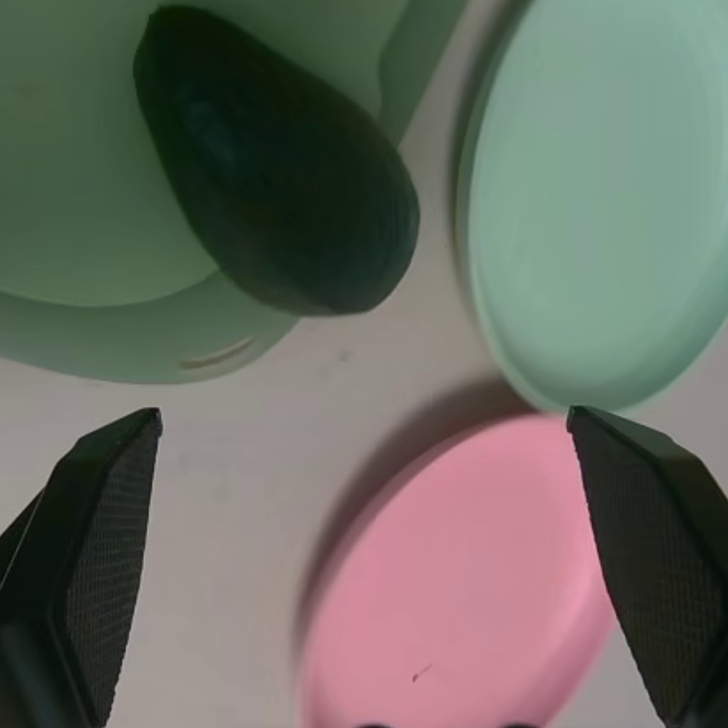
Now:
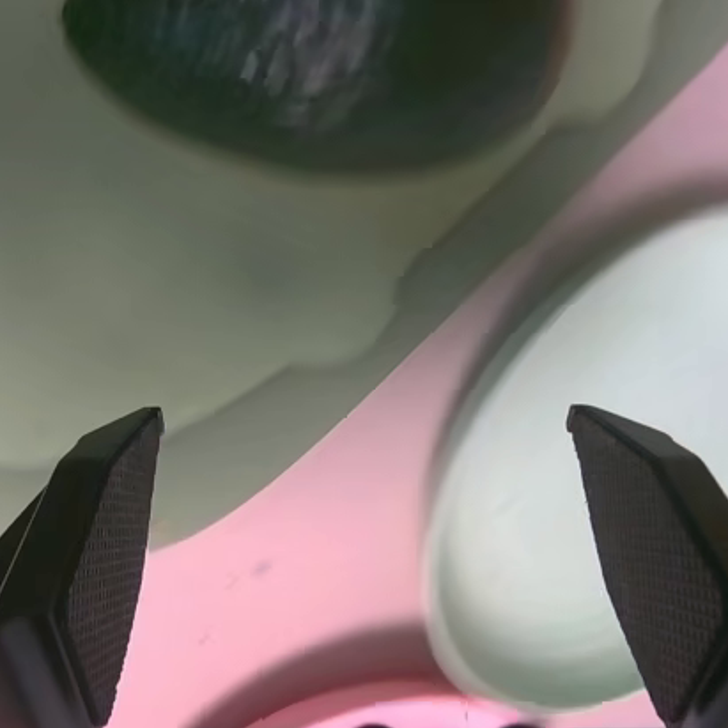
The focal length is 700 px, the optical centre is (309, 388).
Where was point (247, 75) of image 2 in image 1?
out of view
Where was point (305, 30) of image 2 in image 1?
out of view
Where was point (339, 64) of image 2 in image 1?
out of view
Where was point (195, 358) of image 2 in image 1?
hidden
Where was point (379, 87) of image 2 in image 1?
out of view
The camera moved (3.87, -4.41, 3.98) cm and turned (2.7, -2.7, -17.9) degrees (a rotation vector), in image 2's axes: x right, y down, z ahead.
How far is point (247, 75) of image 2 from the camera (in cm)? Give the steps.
In image 1: out of view, so can't triangulate
Estimated depth: about 15.6 cm
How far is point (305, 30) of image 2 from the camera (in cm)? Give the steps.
In image 1: out of view, so can't triangulate
Estimated depth: about 15.7 cm
